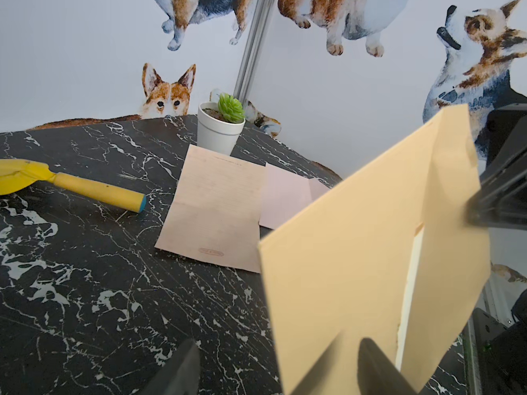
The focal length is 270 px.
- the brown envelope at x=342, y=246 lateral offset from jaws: right by 2 centimeters
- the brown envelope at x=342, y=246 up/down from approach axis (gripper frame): up by 4 centimeters
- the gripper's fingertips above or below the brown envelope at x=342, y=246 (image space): below
